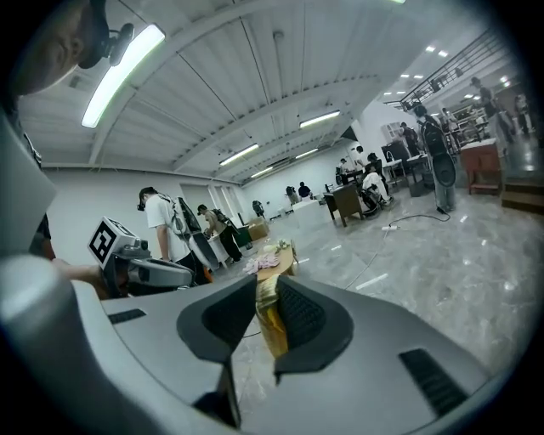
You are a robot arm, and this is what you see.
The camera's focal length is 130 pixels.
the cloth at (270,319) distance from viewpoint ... 0.3ft
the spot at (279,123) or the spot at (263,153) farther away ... The spot at (263,153)
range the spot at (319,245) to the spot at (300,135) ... 11.9ft
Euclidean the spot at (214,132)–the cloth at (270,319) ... 10.5ft
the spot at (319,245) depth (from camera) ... 7.3ft
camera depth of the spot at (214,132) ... 8.0ft
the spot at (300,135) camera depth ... 12.7ft
